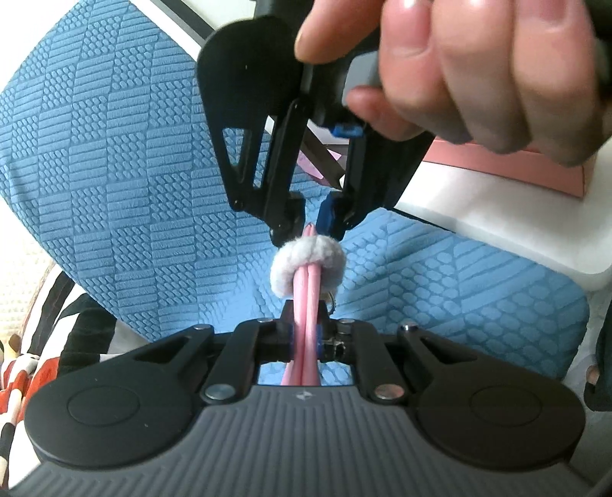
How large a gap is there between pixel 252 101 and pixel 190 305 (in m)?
0.369

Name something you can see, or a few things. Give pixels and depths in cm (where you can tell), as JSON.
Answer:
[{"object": "white fluffy ring", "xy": [305, 260]}, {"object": "folded pink cord", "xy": [304, 302]}, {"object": "blue textured cushion", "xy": [133, 171], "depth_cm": 34.7}, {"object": "small metal ring", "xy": [333, 304]}]

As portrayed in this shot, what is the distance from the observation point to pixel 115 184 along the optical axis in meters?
0.343

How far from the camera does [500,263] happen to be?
0.169 m

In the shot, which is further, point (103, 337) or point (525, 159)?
point (103, 337)

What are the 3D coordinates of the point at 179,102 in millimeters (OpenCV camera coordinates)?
(-165, -186, 340)

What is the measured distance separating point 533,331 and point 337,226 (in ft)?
0.455

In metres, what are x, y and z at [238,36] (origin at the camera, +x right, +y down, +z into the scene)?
(-0.023, -0.077, 0.088)

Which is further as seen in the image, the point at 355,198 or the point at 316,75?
the point at 355,198

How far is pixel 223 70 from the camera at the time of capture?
0.318 ft

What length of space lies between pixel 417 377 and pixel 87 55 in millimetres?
518

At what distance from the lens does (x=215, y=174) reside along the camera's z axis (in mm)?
386

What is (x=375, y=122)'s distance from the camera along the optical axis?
8.5 cm

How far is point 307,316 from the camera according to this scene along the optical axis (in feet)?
0.412

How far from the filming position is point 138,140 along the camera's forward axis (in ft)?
1.115

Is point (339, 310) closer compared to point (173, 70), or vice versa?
point (339, 310)

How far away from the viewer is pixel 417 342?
82 mm

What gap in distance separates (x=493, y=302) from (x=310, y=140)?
343 mm
